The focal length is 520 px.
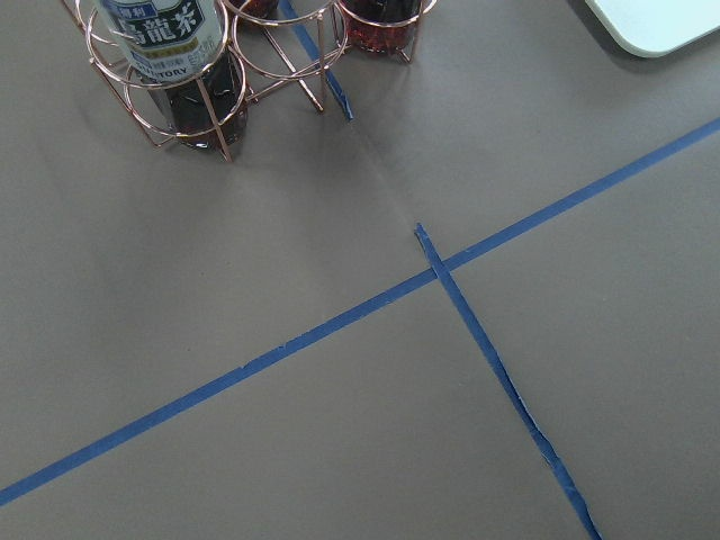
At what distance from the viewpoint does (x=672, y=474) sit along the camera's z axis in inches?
14.52

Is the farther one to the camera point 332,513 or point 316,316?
point 316,316

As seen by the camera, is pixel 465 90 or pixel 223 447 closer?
pixel 223 447

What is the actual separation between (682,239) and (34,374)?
50.2cm

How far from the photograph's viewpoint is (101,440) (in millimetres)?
367

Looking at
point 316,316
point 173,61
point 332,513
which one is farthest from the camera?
point 316,316

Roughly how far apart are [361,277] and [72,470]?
0.244 m

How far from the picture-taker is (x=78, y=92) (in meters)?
0.434

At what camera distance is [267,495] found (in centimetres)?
36.0

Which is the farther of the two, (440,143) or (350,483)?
(440,143)

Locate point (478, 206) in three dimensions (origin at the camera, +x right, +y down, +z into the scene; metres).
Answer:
(0.094, -0.053, 0.417)

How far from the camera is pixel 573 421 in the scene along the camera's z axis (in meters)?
0.377

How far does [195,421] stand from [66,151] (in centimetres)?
24.1

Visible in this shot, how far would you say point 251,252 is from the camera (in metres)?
0.403

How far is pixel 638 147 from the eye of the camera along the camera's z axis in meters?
0.434

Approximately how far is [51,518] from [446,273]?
326 millimetres

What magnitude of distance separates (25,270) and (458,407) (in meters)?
0.340

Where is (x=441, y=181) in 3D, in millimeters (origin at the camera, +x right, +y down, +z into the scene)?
(65, -74, 422)

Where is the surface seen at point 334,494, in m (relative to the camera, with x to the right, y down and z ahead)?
(-0.018, 0.153, 0.361)

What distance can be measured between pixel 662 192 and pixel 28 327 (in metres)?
0.502

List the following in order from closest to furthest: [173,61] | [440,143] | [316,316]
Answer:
[173,61] → [316,316] → [440,143]

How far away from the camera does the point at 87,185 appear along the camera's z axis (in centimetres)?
41.4

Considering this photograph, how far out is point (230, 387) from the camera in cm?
37.8
